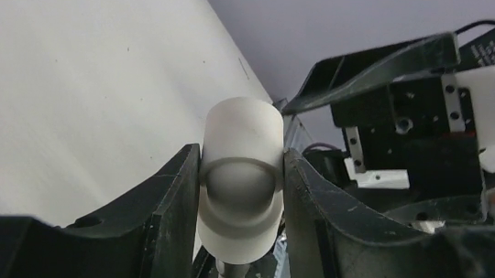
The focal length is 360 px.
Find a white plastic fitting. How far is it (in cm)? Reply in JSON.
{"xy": [242, 199], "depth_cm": 13.2}
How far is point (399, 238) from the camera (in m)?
0.04
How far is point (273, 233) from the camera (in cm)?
15.0
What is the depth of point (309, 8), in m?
0.73
